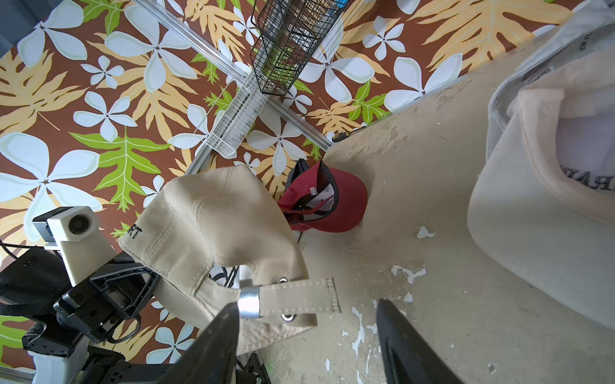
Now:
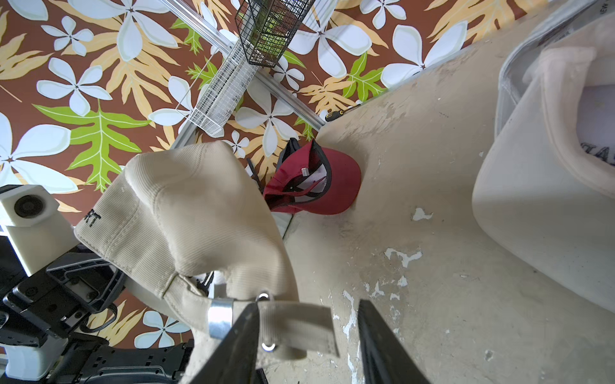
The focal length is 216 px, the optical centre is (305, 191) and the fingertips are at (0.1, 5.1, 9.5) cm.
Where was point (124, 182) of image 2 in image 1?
[161, 200]
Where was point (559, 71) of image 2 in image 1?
[534, 109]
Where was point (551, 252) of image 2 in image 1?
[542, 268]
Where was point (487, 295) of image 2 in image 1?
[488, 310]
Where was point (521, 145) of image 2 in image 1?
[508, 170]
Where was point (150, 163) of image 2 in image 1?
[187, 183]
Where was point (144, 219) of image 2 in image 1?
[177, 231]
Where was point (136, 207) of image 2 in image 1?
[171, 221]
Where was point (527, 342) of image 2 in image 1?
[526, 355]
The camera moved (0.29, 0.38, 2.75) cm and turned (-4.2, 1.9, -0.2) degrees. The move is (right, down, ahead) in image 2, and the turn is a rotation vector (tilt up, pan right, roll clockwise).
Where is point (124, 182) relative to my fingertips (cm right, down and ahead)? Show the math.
Same point in image 1: (161, 200)
Lens distortion: small
Without the rotation = (161, 200) rotated by (4.2, -1.9, 0.2) degrees = (150, 184)
Parallax in x = 150 − 124 = 26 px
Pixels from centre = 150 − 305 = -155 px
Depth = (focal length × move right − pixels from centre × move ahead) ÷ parallax = (216 × 0.29 − (-155) × 2.75) ÷ 26 = (62.64 − (-426.25)) ÷ 26 = 488.89 ÷ 26 = 18.8 cm
Right of the camera ≈ -15.9 cm
Down from the camera ≈ -0.7 cm
From the fingertips = (right, down, depth) − fingertips = (-15.9, -0.7, 18.8) − (0.1, 5.1, 9.5) = (-16.0, -5.8, 9.3) cm
Between the fingers? no
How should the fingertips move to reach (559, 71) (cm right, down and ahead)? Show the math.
Same point in image 1: (534, 109)
Lens distortion: small
Without the rotation = (534, 109) rotated by (4.2, -1.9, 0.2) degrees = (526, 94)
Parallax in x = 526 − 559 = -33 px
Pixels from centre = 526 − 305 = 221 px
Depth = (focal length × move right − pixels from centre × move ahead) ÷ parallax = (216 × 0.29 − 221 × 2.75) ÷ (-33) = (62.64 − 607.75) ÷ (-33) = -545.11 ÷ (-33) = 16.5 cm
Right of the camera ≈ 19.4 cm
Down from the camera ≈ -8.6 cm
From the fingertips = (right, down, depth) − fingertips = (19.4, -8.6, 16.5) − (0.1, 5.1, 9.5) = (19.3, -13.7, 7.0) cm
Between the fingers? no
